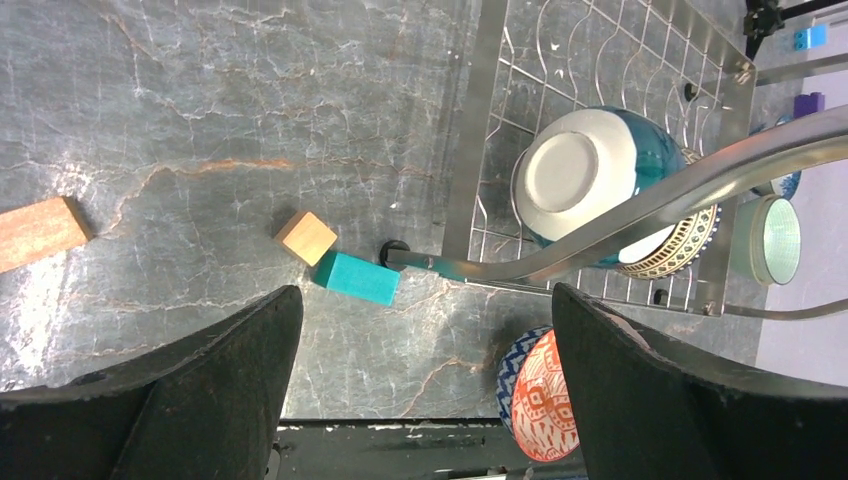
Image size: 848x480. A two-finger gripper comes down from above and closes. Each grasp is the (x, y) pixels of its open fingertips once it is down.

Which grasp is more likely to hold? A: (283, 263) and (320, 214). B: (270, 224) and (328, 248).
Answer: A

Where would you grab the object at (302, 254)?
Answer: [[282, 263], [318, 210]]

